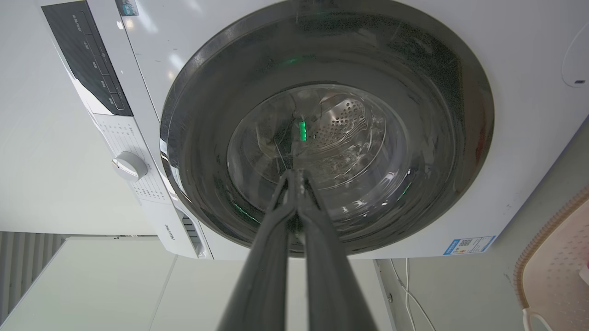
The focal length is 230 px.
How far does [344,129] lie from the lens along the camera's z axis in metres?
0.41

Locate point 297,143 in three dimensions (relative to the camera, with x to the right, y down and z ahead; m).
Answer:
(0.009, -0.036, 0.418)

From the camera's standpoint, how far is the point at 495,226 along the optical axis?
0.52 meters

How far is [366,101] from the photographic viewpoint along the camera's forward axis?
352mm

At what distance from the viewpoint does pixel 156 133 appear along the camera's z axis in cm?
38.7

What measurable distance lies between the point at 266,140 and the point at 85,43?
0.978ft

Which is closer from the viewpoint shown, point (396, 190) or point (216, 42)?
point (216, 42)

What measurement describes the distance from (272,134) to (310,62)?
0.16m

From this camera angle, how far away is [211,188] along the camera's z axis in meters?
0.38

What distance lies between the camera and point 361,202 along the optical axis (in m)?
0.47

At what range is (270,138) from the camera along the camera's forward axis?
40.0cm

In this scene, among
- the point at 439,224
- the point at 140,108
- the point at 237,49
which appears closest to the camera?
the point at 237,49

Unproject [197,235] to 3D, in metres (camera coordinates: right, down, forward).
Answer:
(-0.217, 0.165, 0.517)

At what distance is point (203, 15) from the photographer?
0.863 ft

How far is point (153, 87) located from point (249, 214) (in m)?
0.27

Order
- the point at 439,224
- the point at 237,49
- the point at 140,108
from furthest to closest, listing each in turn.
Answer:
1. the point at 439,224
2. the point at 140,108
3. the point at 237,49

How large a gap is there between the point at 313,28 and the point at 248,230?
1.207ft

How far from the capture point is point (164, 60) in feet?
0.96

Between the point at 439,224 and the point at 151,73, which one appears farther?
the point at 439,224

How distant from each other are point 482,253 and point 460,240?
0.16 meters

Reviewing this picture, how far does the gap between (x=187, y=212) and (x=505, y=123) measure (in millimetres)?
609

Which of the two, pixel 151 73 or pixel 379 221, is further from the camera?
pixel 379 221

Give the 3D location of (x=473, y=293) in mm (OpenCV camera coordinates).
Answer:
(540, 388, 652)
